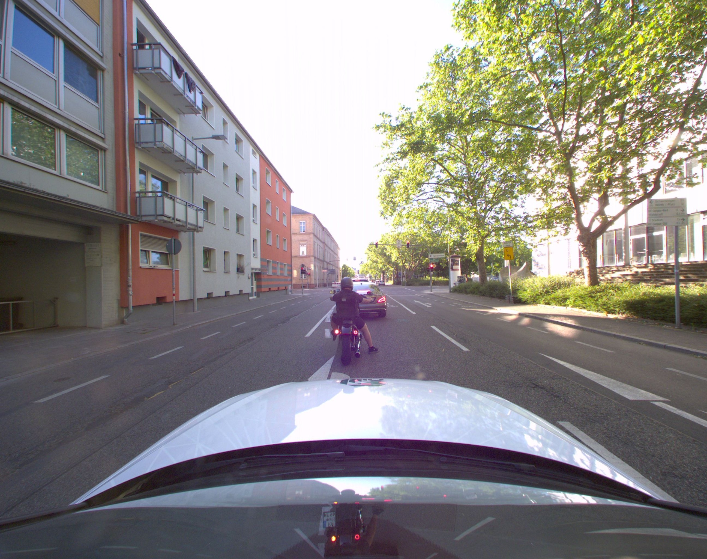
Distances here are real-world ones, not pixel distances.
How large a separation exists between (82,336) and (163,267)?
4589mm

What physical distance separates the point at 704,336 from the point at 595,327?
1974 mm

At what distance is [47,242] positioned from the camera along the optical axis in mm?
9034

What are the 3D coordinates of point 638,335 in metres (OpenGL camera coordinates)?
(7.13, -1.43, -6.73)

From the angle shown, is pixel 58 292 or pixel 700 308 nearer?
pixel 700 308

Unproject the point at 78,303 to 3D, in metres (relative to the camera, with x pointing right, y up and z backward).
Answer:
(-9.58, -0.85, -9.06)

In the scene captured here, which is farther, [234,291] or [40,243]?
[234,291]

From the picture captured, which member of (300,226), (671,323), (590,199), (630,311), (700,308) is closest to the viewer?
(700,308)

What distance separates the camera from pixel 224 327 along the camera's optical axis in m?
9.30

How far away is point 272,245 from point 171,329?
666 inches

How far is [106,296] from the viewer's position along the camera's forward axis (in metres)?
9.00

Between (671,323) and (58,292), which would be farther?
(58,292)

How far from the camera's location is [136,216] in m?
9.97

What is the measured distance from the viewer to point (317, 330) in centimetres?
810

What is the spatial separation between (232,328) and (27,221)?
6108mm

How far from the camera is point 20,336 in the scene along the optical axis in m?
7.51

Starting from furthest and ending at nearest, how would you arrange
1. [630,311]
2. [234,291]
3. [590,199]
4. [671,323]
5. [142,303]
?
[234,291] → [590,199] → [142,303] → [630,311] → [671,323]

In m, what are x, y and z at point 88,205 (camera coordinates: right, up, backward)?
(-7.76, 2.06, -7.59)

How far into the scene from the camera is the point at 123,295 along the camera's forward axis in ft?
31.2

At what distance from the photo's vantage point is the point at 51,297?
9076 mm

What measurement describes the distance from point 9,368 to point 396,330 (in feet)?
27.4

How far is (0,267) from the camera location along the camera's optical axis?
29.9ft

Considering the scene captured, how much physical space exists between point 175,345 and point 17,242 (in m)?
7.87
